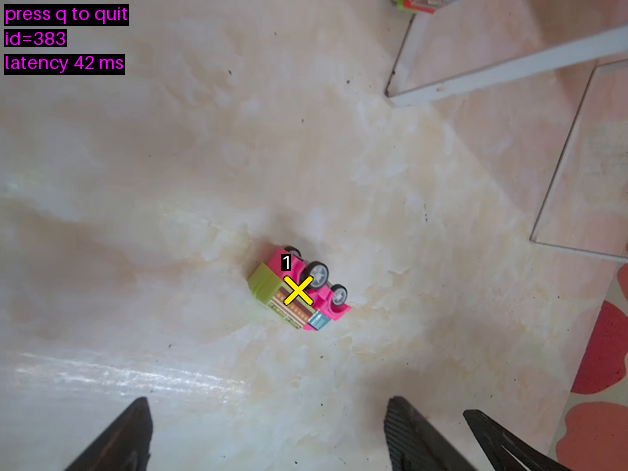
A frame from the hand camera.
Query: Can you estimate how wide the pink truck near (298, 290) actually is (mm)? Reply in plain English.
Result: Somewhere near 33 mm.
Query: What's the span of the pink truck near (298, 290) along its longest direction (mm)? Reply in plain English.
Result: Around 52 mm long.
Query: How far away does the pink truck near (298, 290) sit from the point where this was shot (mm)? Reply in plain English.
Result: Depth: 150 mm.
